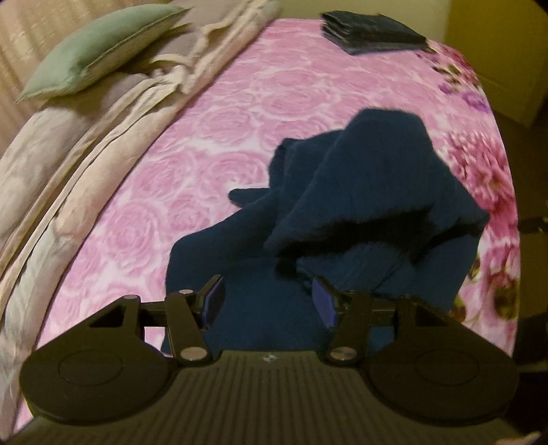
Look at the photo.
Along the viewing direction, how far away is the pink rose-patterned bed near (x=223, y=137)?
Approximately 47.5 cm.
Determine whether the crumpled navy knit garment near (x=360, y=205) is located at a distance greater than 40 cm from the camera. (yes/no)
No.
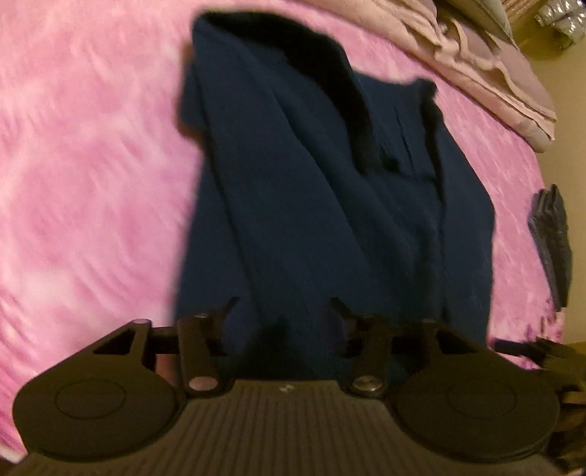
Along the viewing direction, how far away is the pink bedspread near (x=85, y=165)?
Approximately 19.3 cm.
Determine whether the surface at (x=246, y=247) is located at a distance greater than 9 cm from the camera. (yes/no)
Yes.
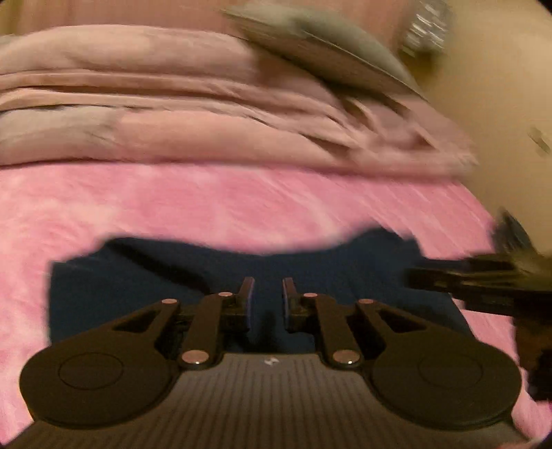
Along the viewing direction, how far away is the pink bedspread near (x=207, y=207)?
Approximately 28.3 cm.
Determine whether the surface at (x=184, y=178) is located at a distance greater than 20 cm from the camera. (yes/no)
Yes.
